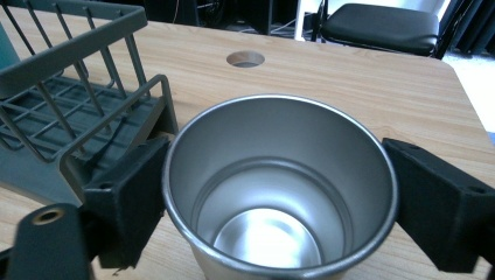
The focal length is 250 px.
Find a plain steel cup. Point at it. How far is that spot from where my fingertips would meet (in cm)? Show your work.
Where the fingertips would meet: pixel (267, 154), depth ≈ 11.2 cm
Plain steel cup: pixel (280, 190), depth ≈ 13.0 cm
Ahead = object depth - fingertip depth = 13.0 - 11.2 = 1.8 cm
Right of the fingertips ≈ 0.8 cm
Down from the fingertips ≈ 2.0 cm
Straight-line distance = √(ahead² + right² + down²) = √(1.8² + 0.8² + 2.0²) = 2.8 cm
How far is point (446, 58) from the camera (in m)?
1.620
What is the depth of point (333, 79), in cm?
29.0
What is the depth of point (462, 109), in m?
0.247
